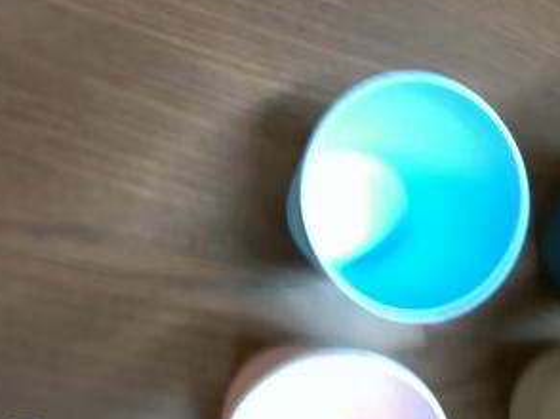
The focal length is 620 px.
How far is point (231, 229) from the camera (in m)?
0.261
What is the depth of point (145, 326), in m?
0.251
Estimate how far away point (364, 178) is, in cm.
27.1
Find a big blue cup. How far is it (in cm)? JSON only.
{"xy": [410, 119], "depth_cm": 22.2}
